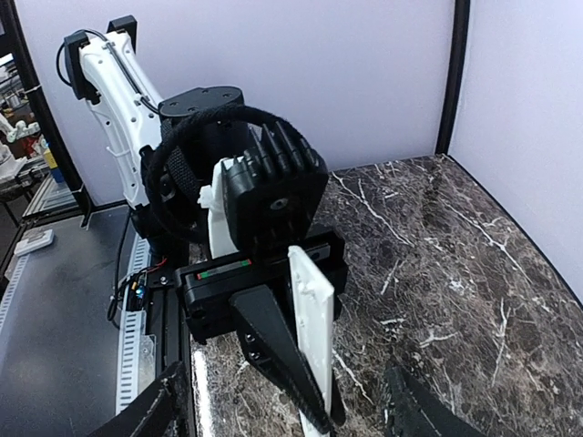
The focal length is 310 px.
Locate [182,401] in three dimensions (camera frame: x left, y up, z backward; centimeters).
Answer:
(3.1, -5.7, -8.3)

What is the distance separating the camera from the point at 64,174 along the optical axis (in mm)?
625

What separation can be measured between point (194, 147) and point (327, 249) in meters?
0.104

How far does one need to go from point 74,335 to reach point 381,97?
851 millimetres

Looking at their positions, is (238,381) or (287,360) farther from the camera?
(238,381)

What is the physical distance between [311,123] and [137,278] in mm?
521

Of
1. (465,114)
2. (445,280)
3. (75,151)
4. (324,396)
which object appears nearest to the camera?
(324,396)

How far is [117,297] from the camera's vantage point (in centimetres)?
51.2

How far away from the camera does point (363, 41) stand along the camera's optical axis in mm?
610

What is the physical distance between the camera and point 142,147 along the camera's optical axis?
0.878 feet

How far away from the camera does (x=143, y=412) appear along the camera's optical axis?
0.061 metres

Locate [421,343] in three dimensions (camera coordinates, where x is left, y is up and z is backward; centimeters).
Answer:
(-21.0, -18.9, -41.7)

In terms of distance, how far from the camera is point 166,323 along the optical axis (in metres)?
0.482

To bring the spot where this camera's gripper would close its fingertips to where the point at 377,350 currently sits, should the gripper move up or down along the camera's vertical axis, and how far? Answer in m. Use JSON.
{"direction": "down", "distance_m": 0.143}

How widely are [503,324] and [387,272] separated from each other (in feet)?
0.755

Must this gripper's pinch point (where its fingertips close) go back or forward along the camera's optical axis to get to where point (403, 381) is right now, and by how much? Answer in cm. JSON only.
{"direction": "back", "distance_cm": 1.8}

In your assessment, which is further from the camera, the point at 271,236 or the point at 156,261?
the point at 156,261

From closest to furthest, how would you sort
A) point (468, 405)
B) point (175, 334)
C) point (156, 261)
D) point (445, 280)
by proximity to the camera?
point (468, 405)
point (175, 334)
point (445, 280)
point (156, 261)

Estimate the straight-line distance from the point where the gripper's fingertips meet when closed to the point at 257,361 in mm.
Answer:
66

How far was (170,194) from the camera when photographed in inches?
9.77

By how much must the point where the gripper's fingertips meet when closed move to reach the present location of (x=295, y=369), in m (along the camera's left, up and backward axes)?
(-0.005, -0.017, -0.039)

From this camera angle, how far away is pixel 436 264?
20.61 inches

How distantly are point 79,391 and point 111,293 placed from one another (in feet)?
0.663

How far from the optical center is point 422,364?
392 mm

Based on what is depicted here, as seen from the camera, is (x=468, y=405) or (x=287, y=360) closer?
(x=287, y=360)

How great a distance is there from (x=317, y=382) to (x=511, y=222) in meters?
0.675

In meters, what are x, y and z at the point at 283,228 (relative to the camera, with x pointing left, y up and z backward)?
(0.000, -0.004, -0.138)
